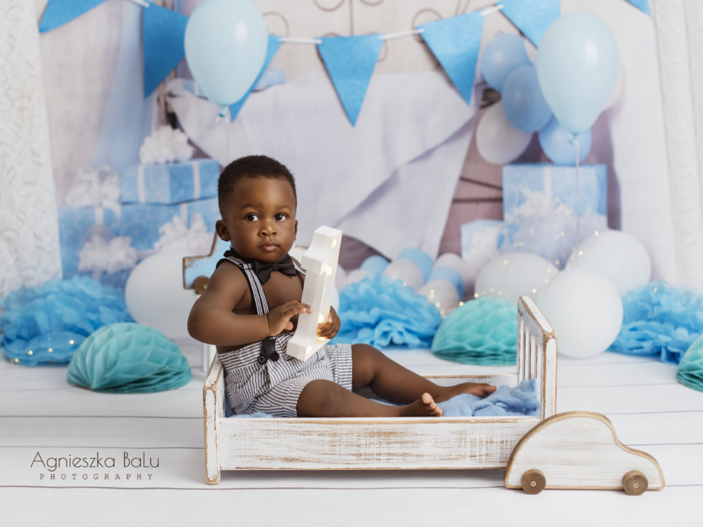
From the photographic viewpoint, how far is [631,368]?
2.21 meters

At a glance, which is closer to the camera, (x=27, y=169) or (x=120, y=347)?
(x=120, y=347)

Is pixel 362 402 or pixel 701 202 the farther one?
pixel 701 202

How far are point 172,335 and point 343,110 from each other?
1060 mm

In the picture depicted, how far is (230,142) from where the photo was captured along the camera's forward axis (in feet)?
9.11

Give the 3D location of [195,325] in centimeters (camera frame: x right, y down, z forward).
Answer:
(-29, 12, 135)

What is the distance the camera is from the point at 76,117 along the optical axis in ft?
9.03

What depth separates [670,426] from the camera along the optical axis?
1689 millimetres

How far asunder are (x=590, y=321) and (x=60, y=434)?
1508mm

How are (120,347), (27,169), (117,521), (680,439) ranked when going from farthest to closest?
(27,169) > (120,347) > (680,439) > (117,521)

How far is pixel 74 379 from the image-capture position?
6.81 feet

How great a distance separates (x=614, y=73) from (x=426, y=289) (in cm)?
100

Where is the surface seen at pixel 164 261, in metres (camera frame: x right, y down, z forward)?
(-0.62, -0.01, 2.41)

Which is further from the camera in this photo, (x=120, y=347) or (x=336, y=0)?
(x=336, y=0)

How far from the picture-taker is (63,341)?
7.74ft

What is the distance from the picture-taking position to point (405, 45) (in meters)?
2.75

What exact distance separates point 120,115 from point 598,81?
173cm

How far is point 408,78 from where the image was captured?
2772 mm

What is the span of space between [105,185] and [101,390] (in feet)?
3.43

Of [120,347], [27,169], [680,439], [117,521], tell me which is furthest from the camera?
[27,169]

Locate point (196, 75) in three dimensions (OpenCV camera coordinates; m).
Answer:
(-0.51, -0.62, 2.36)

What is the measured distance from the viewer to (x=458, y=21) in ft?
8.89

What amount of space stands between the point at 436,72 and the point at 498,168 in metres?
0.44
